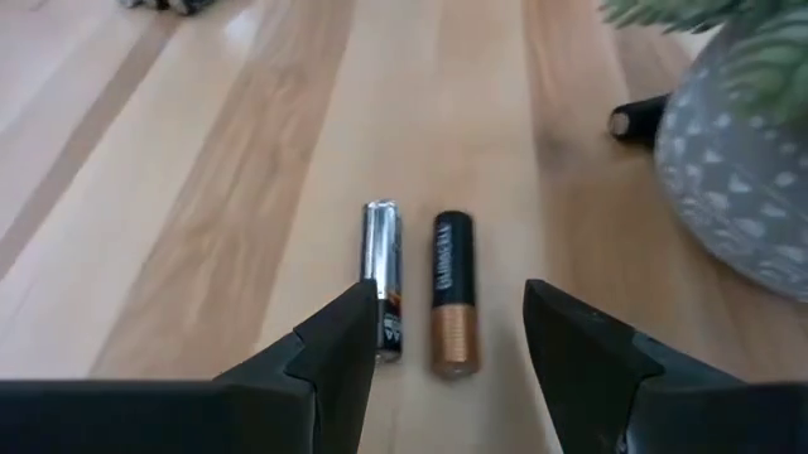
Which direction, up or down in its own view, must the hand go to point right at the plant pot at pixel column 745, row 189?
up
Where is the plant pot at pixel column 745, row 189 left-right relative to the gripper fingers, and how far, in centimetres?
right: 7.4
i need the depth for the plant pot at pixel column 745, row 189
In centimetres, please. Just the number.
10.2
